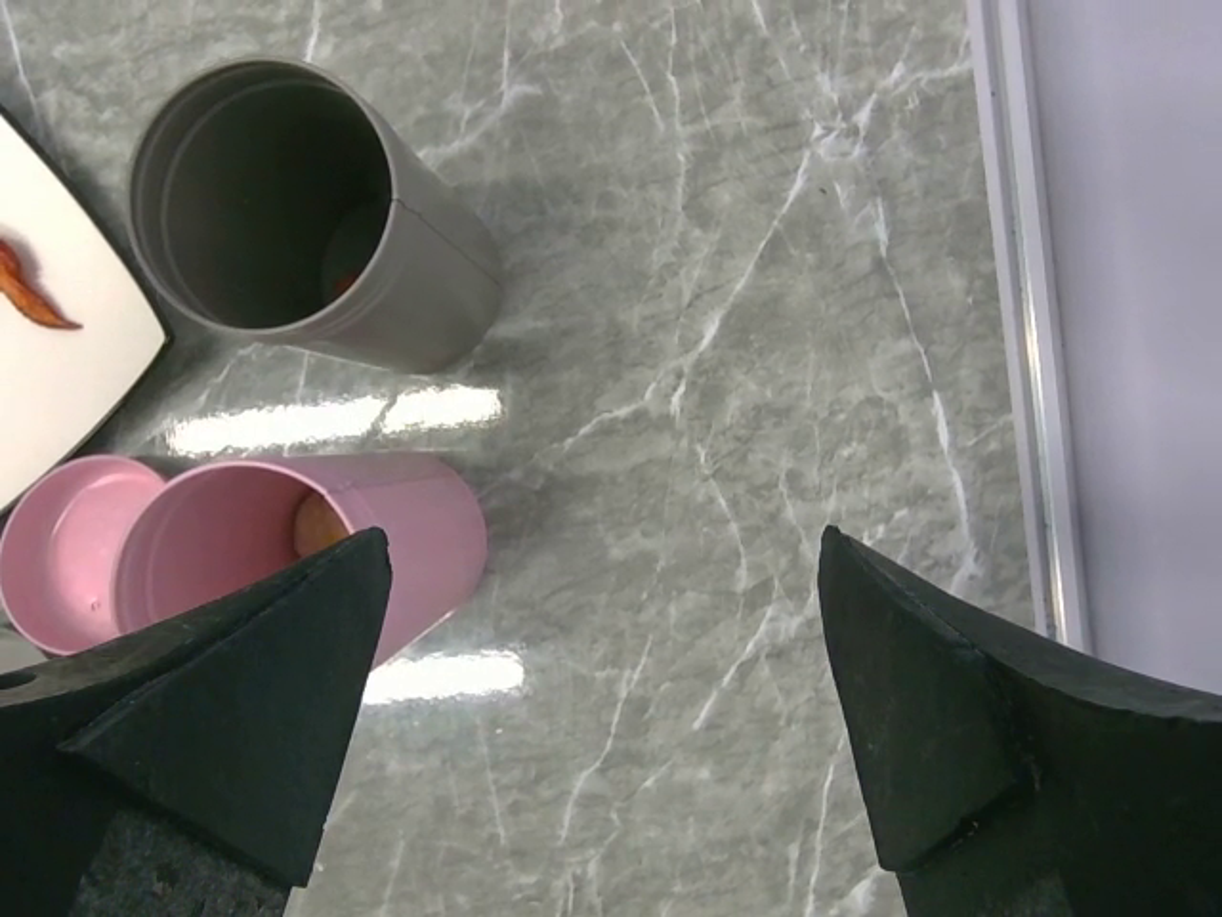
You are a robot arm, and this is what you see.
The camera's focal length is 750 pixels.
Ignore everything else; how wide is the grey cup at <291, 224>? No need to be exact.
104 millimetres or so.
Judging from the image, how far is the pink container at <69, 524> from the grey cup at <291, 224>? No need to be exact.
About 236 millimetres, straight-line.
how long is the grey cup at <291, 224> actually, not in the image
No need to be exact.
Best guess, 164 millimetres.
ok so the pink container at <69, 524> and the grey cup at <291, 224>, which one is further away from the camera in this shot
Probably the pink container.
